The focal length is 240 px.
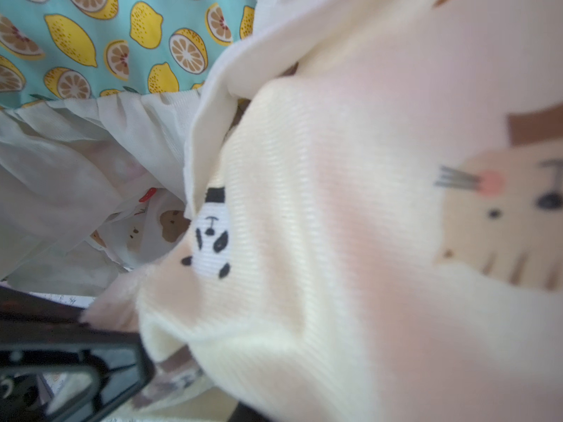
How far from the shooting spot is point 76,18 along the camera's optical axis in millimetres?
130

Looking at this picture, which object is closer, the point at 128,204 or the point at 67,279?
the point at 128,204

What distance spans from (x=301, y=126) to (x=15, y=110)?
0.187 metres

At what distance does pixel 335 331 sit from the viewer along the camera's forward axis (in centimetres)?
5.7

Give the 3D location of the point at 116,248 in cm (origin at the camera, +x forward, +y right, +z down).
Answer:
(26.1, -17.5, 3.7)

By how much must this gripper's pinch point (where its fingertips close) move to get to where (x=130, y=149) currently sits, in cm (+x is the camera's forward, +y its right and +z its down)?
(6.7, -10.5, -8.8)

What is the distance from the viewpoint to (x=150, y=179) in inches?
7.55

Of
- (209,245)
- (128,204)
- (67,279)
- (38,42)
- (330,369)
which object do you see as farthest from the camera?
(67,279)

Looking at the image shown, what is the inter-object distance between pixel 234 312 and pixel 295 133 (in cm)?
4.8

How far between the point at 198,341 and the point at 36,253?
0.195 metres

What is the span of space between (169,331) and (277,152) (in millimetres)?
57

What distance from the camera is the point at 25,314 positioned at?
7.8cm

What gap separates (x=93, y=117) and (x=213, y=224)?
13.6 cm

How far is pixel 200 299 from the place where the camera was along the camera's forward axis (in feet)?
0.234

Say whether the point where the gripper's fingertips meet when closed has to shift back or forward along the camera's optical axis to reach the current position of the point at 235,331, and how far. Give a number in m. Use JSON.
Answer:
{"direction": "back", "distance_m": 0.030}

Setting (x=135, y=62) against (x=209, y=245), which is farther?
(x=135, y=62)

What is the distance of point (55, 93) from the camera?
0.146 metres

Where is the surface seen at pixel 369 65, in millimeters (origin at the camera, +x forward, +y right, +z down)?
(60, 23, -35)

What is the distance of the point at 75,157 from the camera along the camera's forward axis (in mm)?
172

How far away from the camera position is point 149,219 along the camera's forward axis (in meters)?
0.220

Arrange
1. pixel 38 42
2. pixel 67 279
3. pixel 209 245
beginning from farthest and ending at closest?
pixel 67 279, pixel 38 42, pixel 209 245

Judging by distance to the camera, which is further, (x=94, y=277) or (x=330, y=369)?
(x=94, y=277)

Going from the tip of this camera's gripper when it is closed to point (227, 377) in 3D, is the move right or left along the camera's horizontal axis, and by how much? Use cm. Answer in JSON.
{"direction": "left", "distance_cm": 1.9}

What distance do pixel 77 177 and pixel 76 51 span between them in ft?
0.255

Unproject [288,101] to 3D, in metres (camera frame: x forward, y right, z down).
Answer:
(0.065, 0.002, -0.028)

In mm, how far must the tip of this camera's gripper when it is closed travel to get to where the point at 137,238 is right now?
212

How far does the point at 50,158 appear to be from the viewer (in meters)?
0.166
